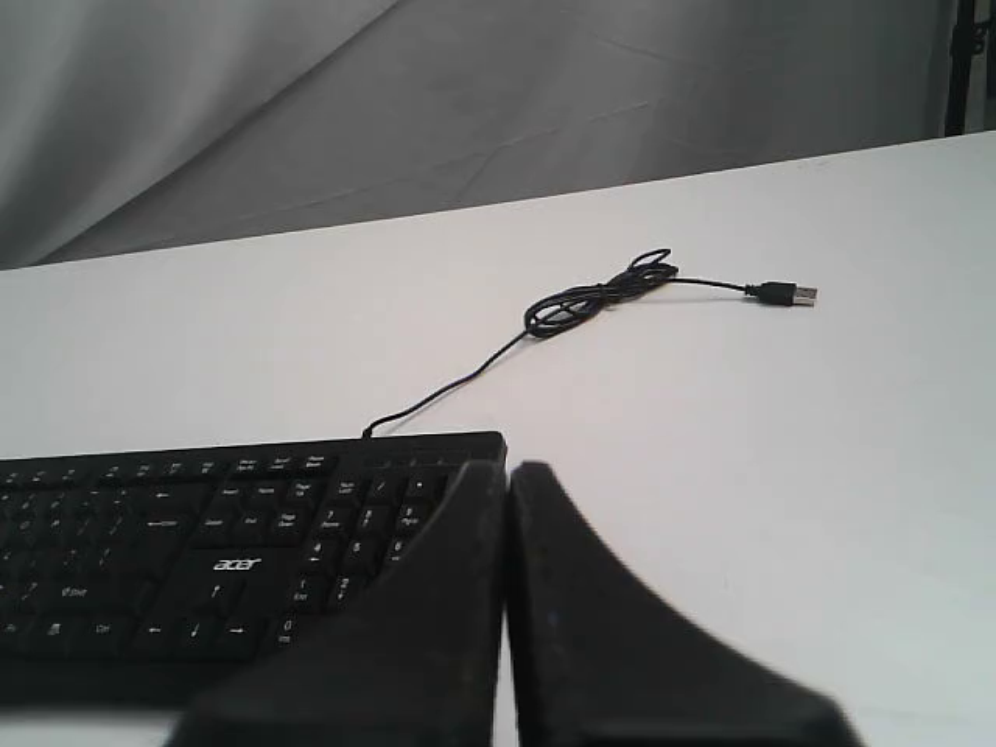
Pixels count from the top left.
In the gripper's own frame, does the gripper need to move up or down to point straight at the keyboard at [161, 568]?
down
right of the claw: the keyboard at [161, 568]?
Nope.
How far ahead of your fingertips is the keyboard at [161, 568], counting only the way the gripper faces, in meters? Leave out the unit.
0.197
